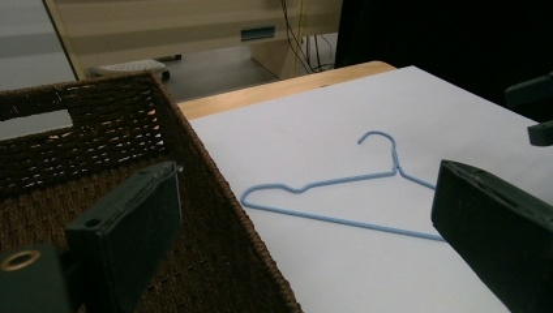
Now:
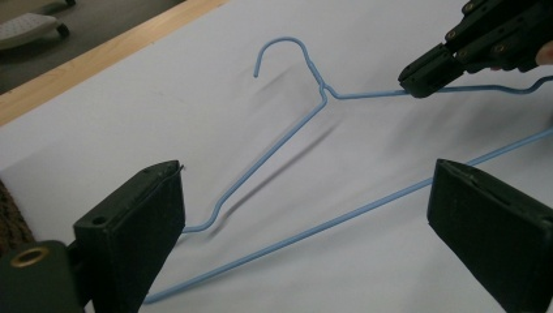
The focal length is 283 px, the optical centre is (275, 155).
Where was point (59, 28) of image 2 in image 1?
[164, 72]
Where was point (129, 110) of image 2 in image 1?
[259, 136]
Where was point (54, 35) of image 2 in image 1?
[159, 76]
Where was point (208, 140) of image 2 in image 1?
[315, 169]
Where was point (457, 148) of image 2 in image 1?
hidden
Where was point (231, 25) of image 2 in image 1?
[334, 101]
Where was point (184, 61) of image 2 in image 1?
[299, 116]
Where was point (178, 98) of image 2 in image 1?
[294, 137]
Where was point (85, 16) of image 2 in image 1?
[185, 69]
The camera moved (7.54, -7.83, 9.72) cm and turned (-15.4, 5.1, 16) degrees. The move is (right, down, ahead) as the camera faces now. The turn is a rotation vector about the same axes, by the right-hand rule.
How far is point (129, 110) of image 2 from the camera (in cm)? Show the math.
In image 1: (259, 136)
Lens distortion: small
Corrected for the turn = (259, 136) rotated by (15.4, -5.1, -16) degrees = (216, 66)
Shift in x = 216 - 129 = 87 px
Pixels from centre = 216 - 275 = -59 px
Depth = (focal length * move right - pixels from centre * move ahead) / shift = (283 * 7.54 - (-59) * 9.72) / 87 = (2133.82 - (-573.48)) / 87 = 2707.3 / 87 = 31.1 cm
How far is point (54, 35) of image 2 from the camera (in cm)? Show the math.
In image 1: (159, 76)
Lens distortion: small
Corrected for the turn = (159, 76) rotated by (15.4, -5.1, -16) degrees = (82, 27)
Shift in x = 82 - 54 = 28 px
Pixels from centre = 82 - 275 = -193 px
Depth = (focal length * move right - pixels from centre * move ahead) / shift = (283 * 7.54 - (-193) * 9.72) / 28 = (2133.82 - (-1875.96)) / 28 = 4009.78 / 28 = 143.2 cm
